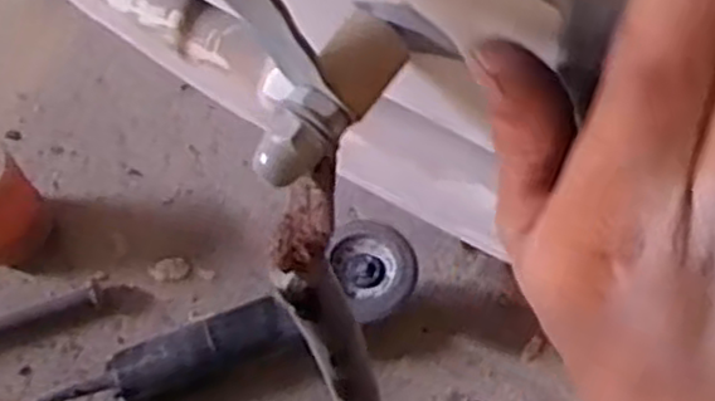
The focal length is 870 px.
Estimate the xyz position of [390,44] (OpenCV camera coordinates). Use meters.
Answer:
(0.009, -0.044, 0.243)

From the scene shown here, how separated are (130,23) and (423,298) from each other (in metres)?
0.528

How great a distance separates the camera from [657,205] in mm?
188

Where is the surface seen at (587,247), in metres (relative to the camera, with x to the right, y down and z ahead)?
(0.053, 0.011, 0.205)

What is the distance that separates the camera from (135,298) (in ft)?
2.787

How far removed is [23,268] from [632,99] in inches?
31.27

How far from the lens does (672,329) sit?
0.210m

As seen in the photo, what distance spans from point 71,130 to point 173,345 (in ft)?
1.006

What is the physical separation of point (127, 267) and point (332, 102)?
2.210 ft

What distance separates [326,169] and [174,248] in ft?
2.111

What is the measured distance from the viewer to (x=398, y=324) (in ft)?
2.740

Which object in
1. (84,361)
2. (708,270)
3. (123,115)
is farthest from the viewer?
(123,115)

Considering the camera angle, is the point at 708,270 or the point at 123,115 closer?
the point at 708,270

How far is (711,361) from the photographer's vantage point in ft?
0.702

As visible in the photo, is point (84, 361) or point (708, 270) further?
point (84, 361)

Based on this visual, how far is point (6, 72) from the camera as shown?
0.987 meters

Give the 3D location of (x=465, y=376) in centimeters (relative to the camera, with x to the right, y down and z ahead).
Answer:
(9.7, 16.1, 81.2)

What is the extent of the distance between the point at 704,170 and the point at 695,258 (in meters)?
0.022

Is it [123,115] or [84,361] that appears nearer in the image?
[84,361]

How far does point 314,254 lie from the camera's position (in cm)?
26.5

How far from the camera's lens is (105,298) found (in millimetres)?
833

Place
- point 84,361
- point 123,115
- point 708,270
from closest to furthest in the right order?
point 708,270 → point 84,361 → point 123,115

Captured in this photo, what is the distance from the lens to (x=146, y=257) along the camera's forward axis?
34.12 inches
